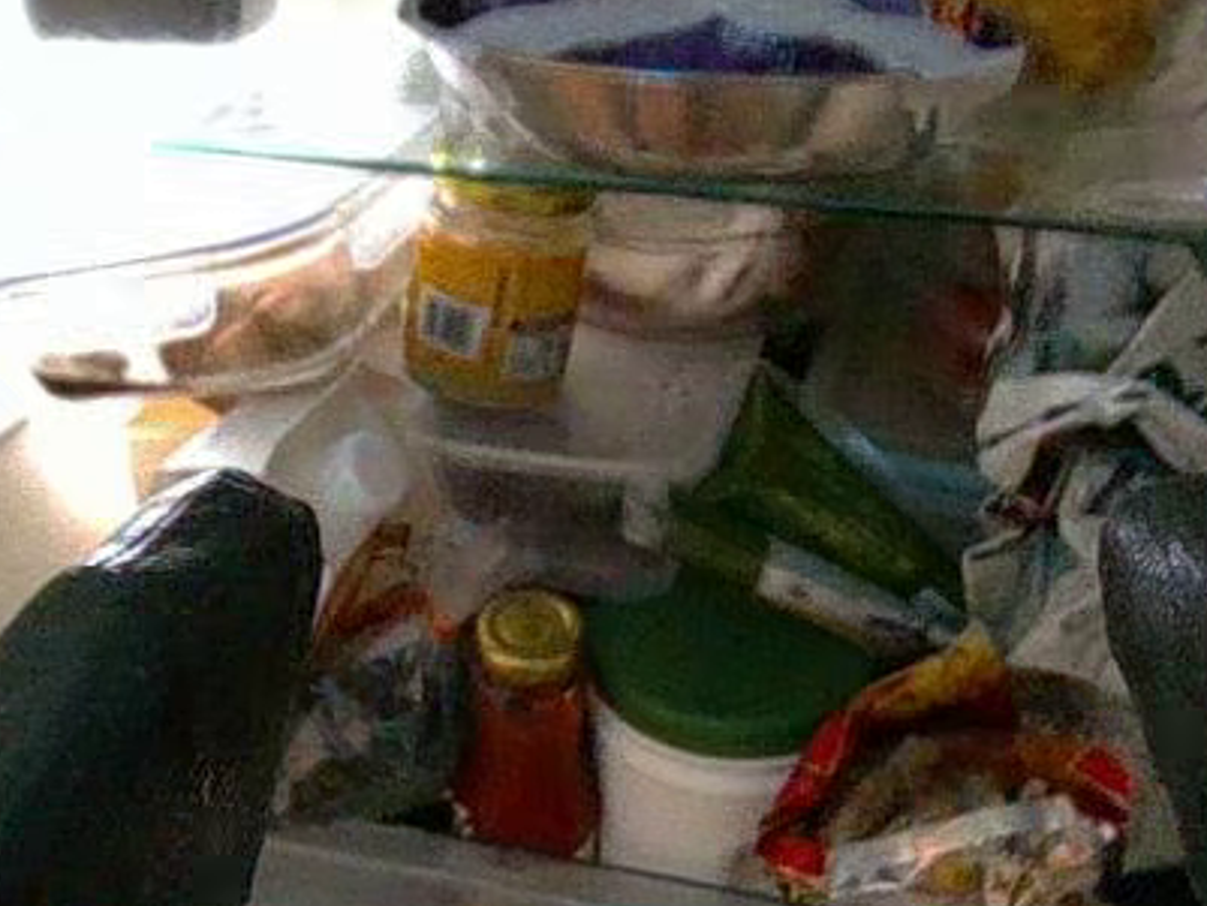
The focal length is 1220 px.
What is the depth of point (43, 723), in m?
0.063
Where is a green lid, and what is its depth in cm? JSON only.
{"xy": [702, 666], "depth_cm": 41.5}
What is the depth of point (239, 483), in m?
0.094
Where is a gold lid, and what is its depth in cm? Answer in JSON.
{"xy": [528, 627], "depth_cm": 41.3}
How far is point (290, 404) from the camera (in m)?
0.410
